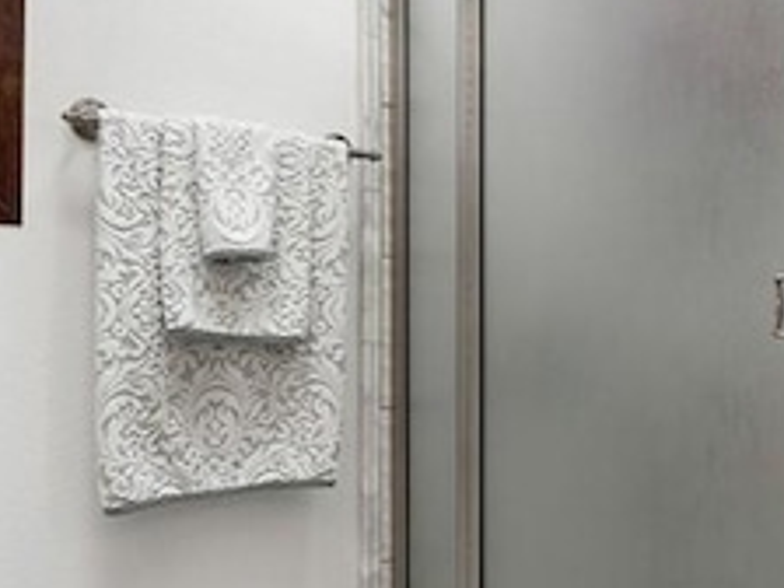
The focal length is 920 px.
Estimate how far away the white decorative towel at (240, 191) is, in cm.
153.6
